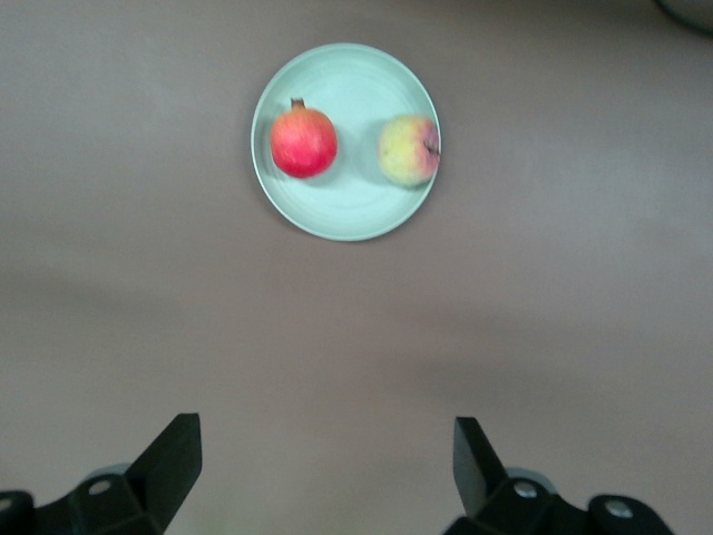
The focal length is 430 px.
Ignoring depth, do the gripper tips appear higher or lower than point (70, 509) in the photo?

higher

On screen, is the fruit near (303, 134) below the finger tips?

no

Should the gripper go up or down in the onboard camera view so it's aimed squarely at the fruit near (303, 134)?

up

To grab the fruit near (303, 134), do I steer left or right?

left

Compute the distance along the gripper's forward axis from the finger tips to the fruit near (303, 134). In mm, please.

328

